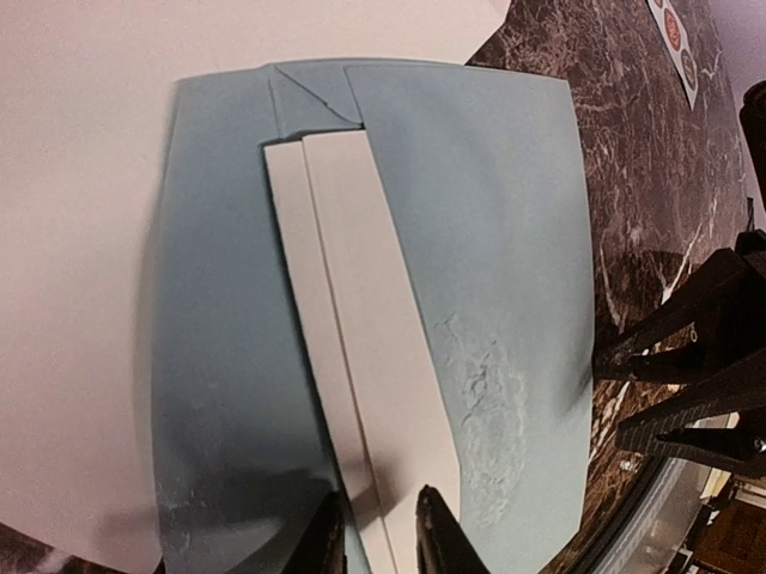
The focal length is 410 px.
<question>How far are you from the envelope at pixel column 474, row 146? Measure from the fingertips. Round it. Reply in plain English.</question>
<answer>Right now, the envelope at pixel column 474, row 146 is 4 in from the gripper tips.</answer>
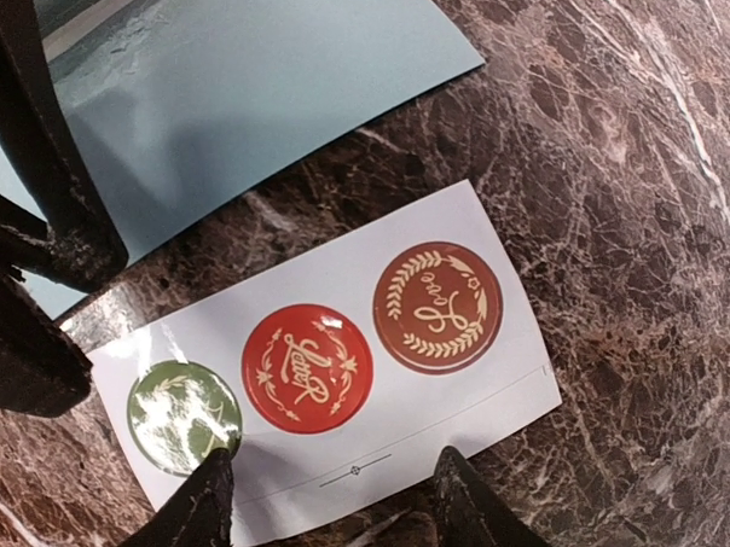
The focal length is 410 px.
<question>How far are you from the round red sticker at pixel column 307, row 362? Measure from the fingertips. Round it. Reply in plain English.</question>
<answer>Right now, the round red sticker at pixel column 307, row 362 is 1 in from the gripper tips.</answer>
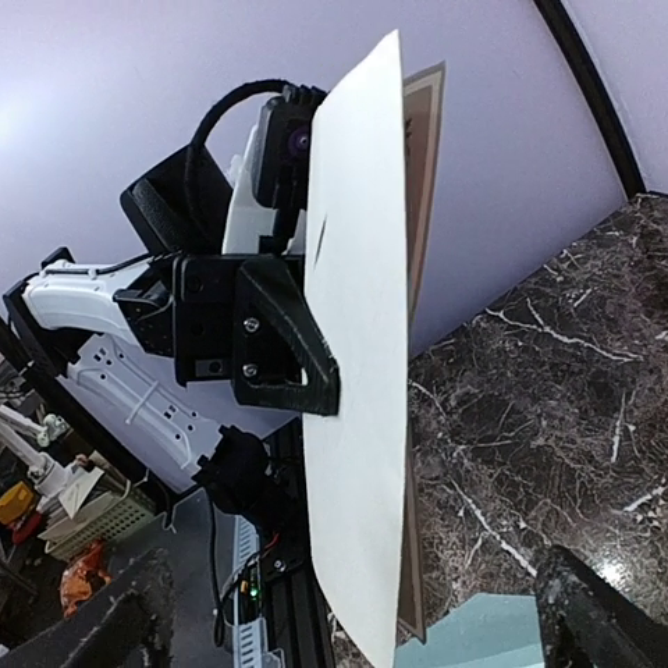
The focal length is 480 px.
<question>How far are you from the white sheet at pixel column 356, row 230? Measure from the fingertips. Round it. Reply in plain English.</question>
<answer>Right now, the white sheet is 4 in from the gripper tips.</answer>
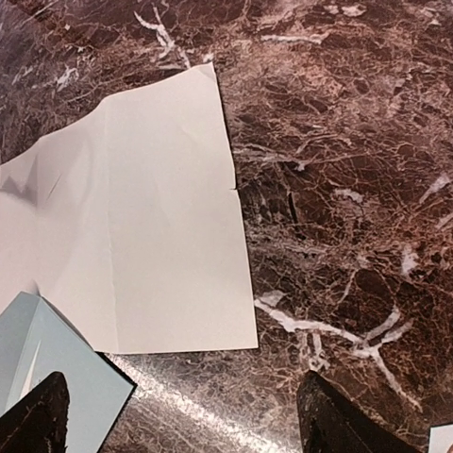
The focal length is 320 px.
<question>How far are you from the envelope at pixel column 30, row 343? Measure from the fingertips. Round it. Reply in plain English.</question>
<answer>Right now, the envelope at pixel column 30, row 343 is 8 in from the gripper tips.</answer>
